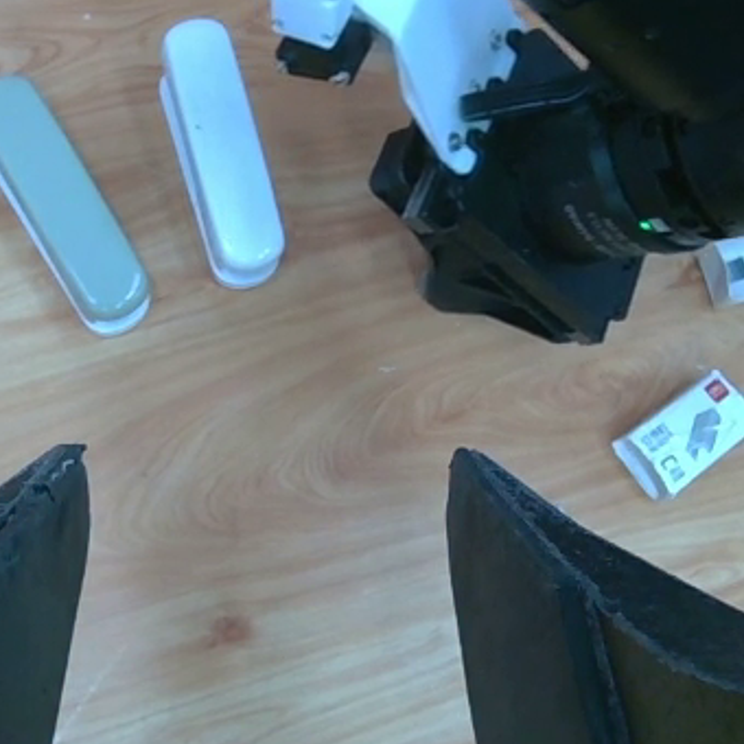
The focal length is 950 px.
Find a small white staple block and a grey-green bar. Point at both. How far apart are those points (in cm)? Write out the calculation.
Small white staple block: pixel (672, 447), depth ~ 39.2 cm
Grey-green bar: pixel (29, 152), depth ~ 36.3 cm
Offset in the image plane ~ 28.4 cm
Depth offset = 39.2 - 36.3 = 2.9 cm
Straight-line distance = sqrt(offset in the image plane**2 + depth offset**2) = sqrt(28.4**2 + 2.9**2) = 28.5 cm
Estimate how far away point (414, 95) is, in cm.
26.7
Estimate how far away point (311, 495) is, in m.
0.388
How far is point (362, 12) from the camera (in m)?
0.255
